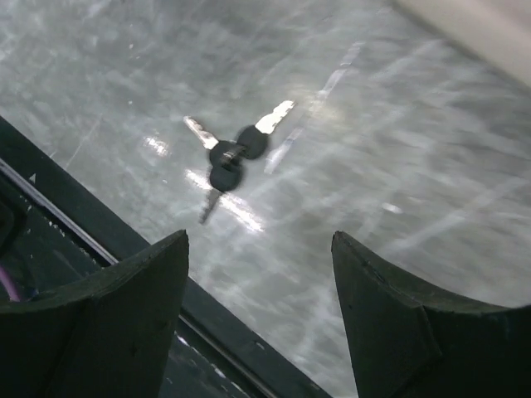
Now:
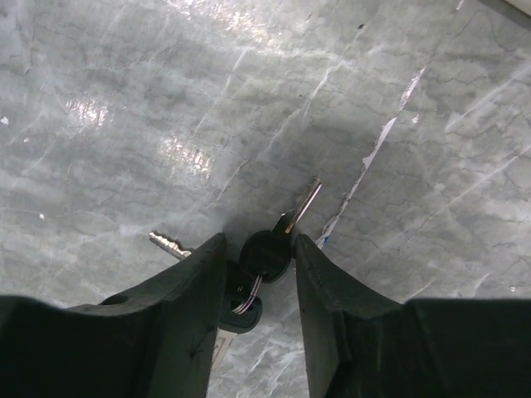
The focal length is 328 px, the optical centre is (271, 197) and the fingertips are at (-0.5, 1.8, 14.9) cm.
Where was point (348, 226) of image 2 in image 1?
[308, 135]
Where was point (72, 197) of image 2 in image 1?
[150, 93]
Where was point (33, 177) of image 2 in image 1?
[134, 78]
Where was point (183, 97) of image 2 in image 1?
[226, 43]
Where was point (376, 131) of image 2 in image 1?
[330, 76]
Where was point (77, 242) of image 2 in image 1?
[144, 121]
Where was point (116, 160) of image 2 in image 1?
[181, 74]
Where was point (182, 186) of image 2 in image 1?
[213, 94]
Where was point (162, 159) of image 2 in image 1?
[205, 77]
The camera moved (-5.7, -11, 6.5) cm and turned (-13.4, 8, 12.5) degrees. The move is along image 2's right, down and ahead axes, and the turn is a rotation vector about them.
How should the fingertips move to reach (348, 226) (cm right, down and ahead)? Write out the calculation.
In image 1: (308, 135)
Lens distortion: small
With the camera's turn undone = (308, 135) rotated by (13.4, -8, -12.5) degrees = (239, 49)
Parallax in y = 49 - 226 = -177 px
Pixels from centre = 49 - 197 = -148 px
Depth = (focal length * move down - pixels from centre * move ahead) / parallax = (328 * (-11) - (-148) * 6.5) / (-177) = (-3608 - (-962)) / (-177) = -2646 / (-177) = 14.9 cm
Right of the camera = (x - centre x) * depth / focal length = (348 - 271) * 14.9 / 328 = 3.5 cm
Down from the camera = (y - centre y) * depth / focal length = (226 - 197) * 14.9 / 328 = 1.3 cm
From the fingertips = (right, down, depth) - fingertips = (3.5, 1.3, 14.9) - (-0.5, 1.8, 14.9) = (4.0, -0.5, 0.0) cm
Is that point where the fingertips would close? maybe
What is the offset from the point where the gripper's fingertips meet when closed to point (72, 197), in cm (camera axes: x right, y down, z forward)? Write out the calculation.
In image 1: (150, 93)
Lens distortion: small
With the camera's turn undone = (150, 93) rotated by (13.4, -8, -12.5) degrees = (45, 30)
Parallax in y = 30 - 197 = -167 px
Pixels from centre = 30 - 197 = -167 px
Depth = (focal length * move down - pixels from centre * move ahead) / parallax = (328 * (-11) - (-167) * 6.5) / (-167) = (-3608 - (-1085.5)) / (-167) = -2522.5 / (-167) = 15.1 cm
Right of the camera = (x - centre x) * depth / focal length = (72 - 271) * 15.1 / 328 = -9.2 cm
Down from the camera = (y - centre y) * depth / focal length = (197 - 197) * 15.1 / 328 = 0.0 cm
From the fingertips = (right, down, depth) - fingertips = (-9.2, 0.0, 15.1) - (-0.5, 1.8, 14.9) = (-8.7, -1.8, 0.2) cm
Is that point where the fingertips would close? no
